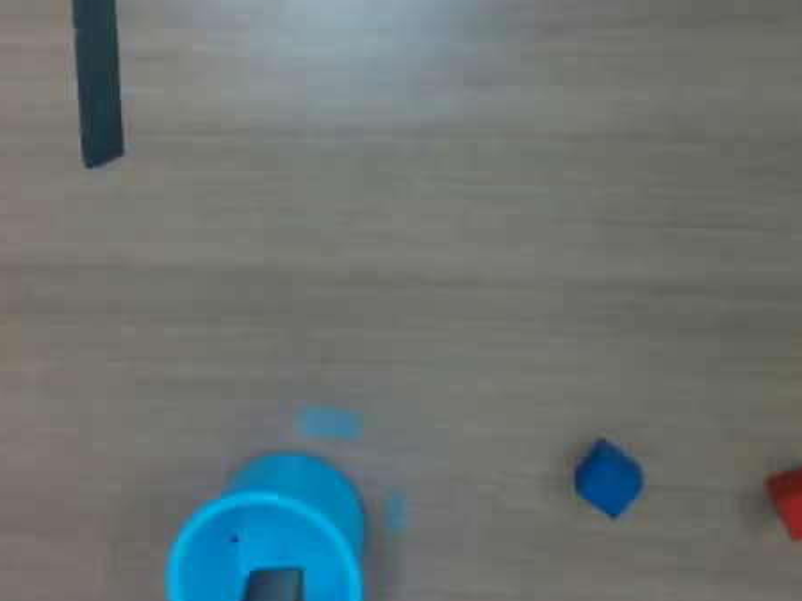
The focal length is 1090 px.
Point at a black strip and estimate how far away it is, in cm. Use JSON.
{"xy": [95, 11], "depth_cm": 57.6}
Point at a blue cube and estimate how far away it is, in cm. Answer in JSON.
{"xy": [606, 478], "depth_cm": 57.0}
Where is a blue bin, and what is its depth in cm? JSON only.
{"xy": [270, 553], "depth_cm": 62.2}
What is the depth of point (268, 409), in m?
0.610
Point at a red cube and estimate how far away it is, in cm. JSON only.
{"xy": [801, 500], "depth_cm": 56.1}
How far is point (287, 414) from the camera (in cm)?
60.9
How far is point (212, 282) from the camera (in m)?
0.599
